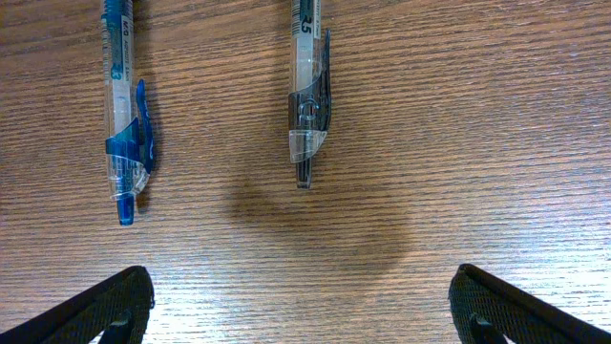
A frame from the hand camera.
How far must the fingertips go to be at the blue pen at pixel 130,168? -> Approx. 7.7 cm.
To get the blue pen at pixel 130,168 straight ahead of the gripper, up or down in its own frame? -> Up.
